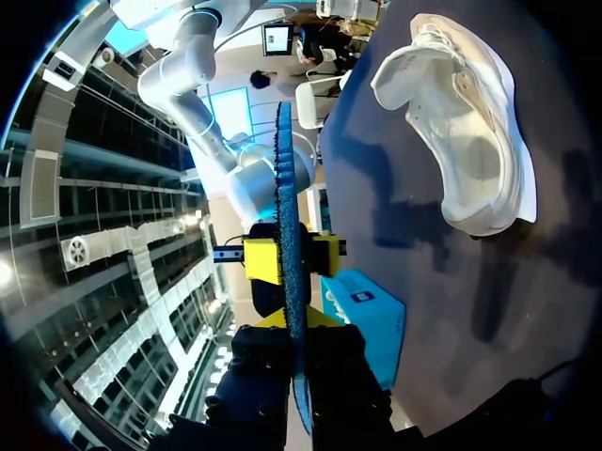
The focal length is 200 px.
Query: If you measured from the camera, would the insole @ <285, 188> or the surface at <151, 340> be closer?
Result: the insole @ <285, 188>
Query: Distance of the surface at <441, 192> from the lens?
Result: 0.25 m
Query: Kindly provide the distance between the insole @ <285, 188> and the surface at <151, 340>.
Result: 5.66 m
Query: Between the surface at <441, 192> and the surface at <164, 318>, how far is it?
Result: 5.64 m
